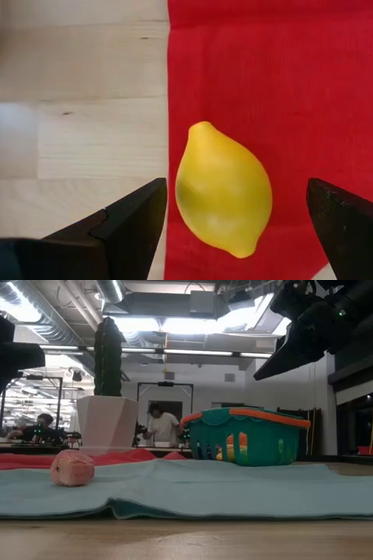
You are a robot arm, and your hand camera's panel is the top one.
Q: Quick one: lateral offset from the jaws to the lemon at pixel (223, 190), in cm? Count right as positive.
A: -0.4
